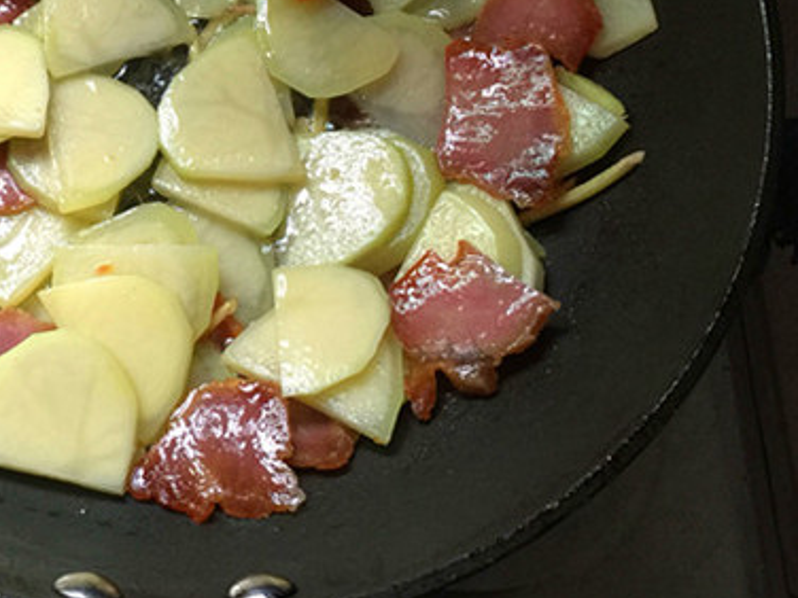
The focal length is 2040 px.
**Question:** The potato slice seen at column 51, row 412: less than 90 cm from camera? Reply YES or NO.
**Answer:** YES

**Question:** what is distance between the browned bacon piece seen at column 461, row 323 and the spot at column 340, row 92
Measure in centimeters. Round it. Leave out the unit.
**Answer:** 8

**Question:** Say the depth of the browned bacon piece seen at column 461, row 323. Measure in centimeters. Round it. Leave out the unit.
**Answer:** 52

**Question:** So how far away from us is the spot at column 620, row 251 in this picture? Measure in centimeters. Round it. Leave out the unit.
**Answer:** 54

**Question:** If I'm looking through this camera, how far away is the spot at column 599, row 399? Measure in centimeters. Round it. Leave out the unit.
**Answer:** 51

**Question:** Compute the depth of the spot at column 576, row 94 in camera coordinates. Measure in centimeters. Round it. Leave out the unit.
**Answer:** 55

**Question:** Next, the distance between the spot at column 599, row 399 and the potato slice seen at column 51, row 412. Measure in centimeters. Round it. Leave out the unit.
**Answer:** 14

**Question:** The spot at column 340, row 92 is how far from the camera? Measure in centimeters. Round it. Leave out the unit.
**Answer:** 56

